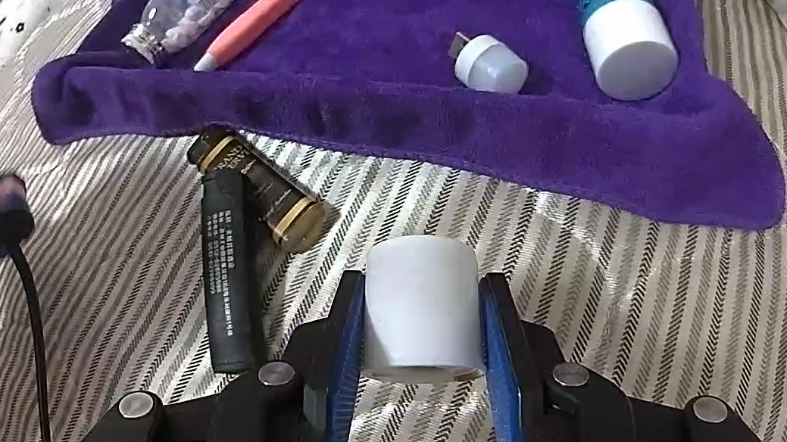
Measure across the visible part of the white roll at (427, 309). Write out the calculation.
Physical size ≈ 2.7 cm
Edges: (365, 309), (480, 309)
Size in pixels = 480 - 365 = 115 px
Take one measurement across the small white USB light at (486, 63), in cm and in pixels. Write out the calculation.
Physical size ≈ 3.0 cm
Edges: (454, 61), (528, 66)
Size in pixels = √((528 - 454)² + (66 - 61)²) = 74 px
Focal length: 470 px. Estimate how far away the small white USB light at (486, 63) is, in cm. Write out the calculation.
Depth = focal length × physical size / size in pixels = 470 × 3.0 / 74 = 19.1 cm
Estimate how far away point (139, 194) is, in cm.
20.3
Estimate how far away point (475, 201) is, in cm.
17.5
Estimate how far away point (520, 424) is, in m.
0.07
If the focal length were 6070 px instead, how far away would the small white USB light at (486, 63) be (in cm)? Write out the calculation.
Depth = focal length × physical size / size in pixels = 6070 × 3.0 / 74 = 246.1 cm
